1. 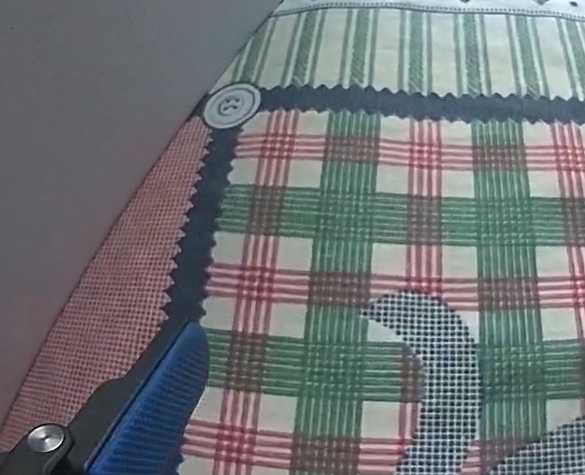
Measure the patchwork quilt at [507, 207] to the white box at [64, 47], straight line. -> Approximately 13.9 cm
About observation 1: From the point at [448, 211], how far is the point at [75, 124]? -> Approximately 11.6 cm
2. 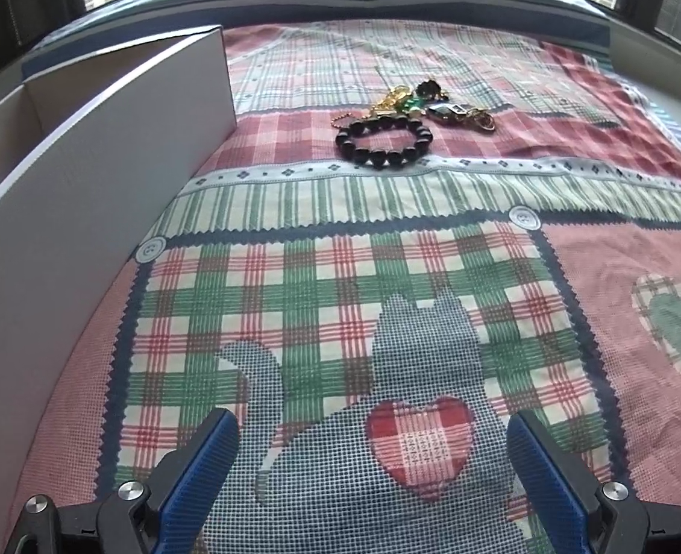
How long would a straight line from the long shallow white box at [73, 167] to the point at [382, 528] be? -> Approximately 21.8 cm
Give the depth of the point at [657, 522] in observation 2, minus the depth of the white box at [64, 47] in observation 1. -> -8.8 cm
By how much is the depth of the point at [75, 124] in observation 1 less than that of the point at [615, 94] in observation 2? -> 26.0 cm
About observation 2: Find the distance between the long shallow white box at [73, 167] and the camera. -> Approximately 14.9 cm
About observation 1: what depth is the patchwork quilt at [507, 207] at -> Approximately 16.0 cm
